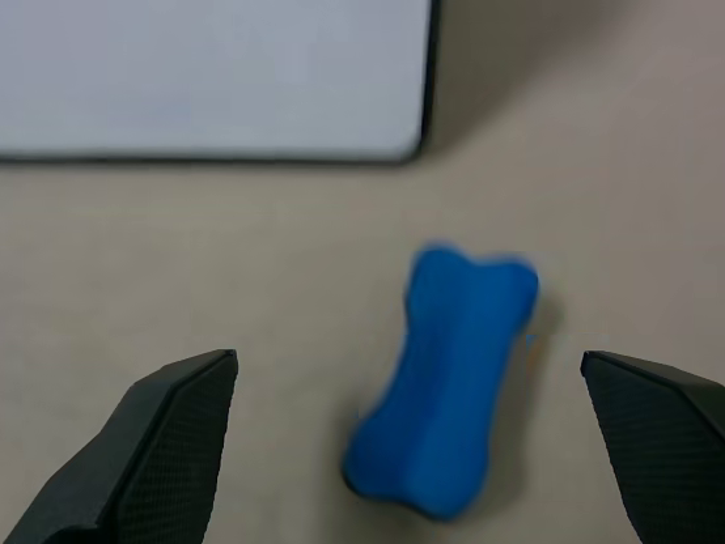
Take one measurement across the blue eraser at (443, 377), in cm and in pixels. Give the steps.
Physical size: about 6.9 cm
Endpoints: (403, 503), (481, 260)
Size in the image = sqrt((481 - 403)^2 + (503 - 260)^2) = 255 px
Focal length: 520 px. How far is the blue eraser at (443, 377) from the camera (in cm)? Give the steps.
Depth = focal length * physical size / size in the image = 520 * 6.9 / 255 = 14.1 cm
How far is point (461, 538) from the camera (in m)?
0.12
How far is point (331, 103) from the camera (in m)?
0.17
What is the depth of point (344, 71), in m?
0.16
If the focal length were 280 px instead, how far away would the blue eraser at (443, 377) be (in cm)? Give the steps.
Depth = focal length * physical size / size in the image = 280 * 6.9 / 255 = 7.6 cm
